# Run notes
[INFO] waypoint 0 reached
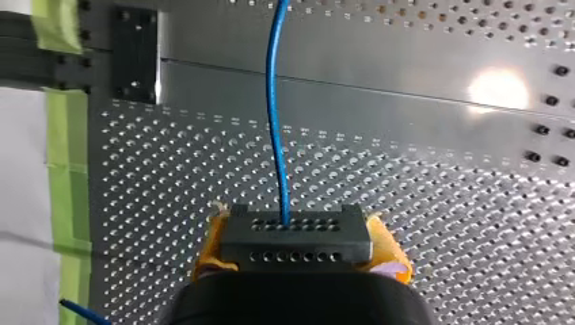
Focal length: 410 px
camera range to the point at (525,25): 40 centimetres
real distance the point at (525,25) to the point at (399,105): 14 centimetres
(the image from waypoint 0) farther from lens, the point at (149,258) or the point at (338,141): the point at (149,258)
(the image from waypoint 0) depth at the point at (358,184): 47 centimetres
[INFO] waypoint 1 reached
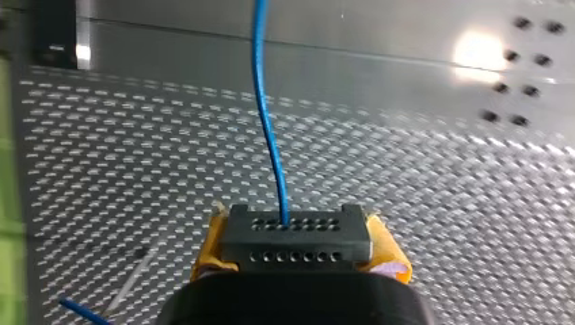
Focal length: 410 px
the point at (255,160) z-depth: 44 centimetres
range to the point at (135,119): 43 centimetres
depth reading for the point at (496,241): 46 centimetres
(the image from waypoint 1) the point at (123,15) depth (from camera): 40 centimetres
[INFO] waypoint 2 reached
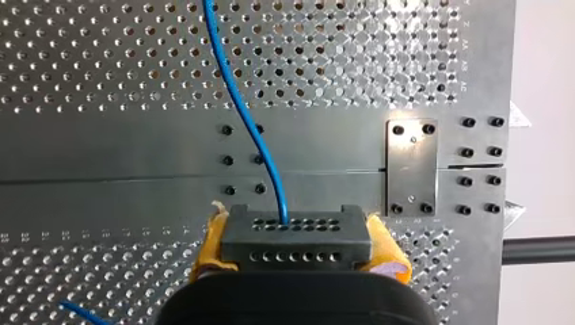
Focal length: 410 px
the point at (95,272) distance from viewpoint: 42 centimetres
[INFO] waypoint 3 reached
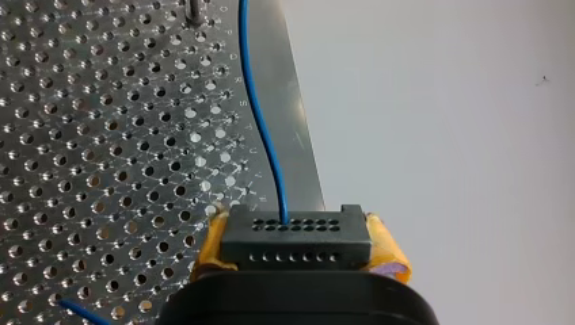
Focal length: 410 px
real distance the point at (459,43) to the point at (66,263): 38 centimetres
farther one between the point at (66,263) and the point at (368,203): the point at (368,203)
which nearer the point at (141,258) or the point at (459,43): the point at (141,258)
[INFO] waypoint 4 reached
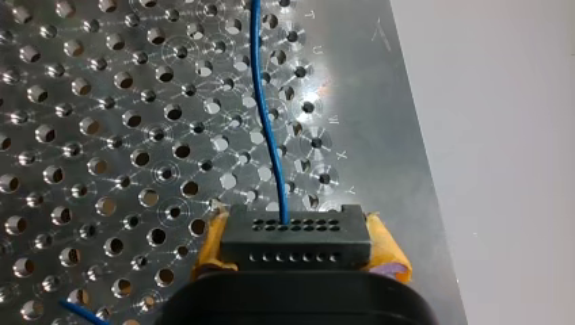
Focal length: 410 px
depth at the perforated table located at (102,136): 20 centimetres
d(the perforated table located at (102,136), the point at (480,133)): 21 centimetres
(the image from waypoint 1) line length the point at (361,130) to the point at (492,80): 13 centimetres
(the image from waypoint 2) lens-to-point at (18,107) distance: 39 centimetres
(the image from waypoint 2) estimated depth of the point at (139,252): 42 centimetres
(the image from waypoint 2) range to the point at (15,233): 41 centimetres
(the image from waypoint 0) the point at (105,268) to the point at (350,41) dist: 42 centimetres
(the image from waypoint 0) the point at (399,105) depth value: 44 centimetres
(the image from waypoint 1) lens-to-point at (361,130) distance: 42 centimetres
